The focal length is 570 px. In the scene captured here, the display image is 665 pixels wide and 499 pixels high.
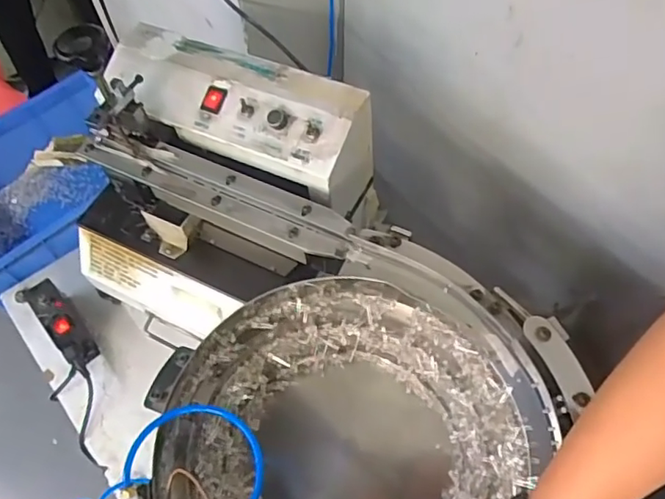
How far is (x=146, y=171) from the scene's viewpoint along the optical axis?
66.0cm

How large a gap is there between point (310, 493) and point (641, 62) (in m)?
0.617

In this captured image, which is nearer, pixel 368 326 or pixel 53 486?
pixel 368 326

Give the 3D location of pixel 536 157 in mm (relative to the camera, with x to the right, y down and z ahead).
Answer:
(296, -134, 828)

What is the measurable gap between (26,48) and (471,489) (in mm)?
1449

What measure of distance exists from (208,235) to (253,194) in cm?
11.2

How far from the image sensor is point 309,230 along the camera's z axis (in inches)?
24.40

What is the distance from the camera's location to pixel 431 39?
86.7 cm

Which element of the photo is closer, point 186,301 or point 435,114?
point 186,301

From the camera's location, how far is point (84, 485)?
1.228 m

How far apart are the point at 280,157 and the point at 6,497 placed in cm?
109.0

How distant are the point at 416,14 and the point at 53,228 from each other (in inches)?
26.04

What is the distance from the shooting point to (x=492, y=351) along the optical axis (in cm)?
56.4

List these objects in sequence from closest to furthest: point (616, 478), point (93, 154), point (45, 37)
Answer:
point (616, 478), point (93, 154), point (45, 37)

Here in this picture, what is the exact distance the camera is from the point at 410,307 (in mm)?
602

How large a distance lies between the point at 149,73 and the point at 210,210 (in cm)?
20.1

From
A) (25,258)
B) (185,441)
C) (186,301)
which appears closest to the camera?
(185,441)

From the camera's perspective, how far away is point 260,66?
26.78 inches

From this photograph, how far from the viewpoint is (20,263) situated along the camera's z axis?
90.1 centimetres

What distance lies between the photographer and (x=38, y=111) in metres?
1.045

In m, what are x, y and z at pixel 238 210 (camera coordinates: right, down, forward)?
(-0.104, -0.044, 0.634)

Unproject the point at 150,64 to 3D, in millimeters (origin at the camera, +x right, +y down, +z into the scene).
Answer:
(-223, -227, 699)

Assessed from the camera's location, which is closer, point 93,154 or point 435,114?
point 93,154
